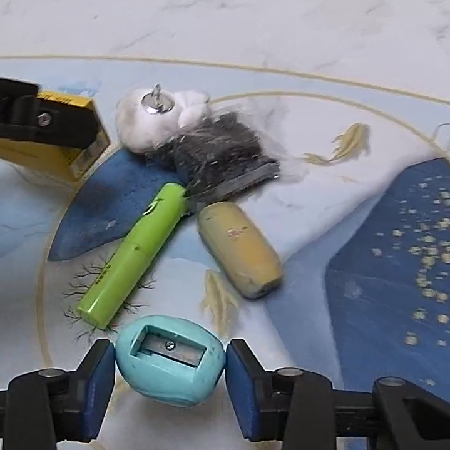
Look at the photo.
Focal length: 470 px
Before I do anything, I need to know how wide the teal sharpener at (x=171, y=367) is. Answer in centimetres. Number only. 3
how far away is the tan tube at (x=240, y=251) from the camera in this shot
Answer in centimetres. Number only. 21
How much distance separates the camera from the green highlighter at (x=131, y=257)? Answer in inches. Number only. 9
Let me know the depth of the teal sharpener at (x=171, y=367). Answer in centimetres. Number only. 14
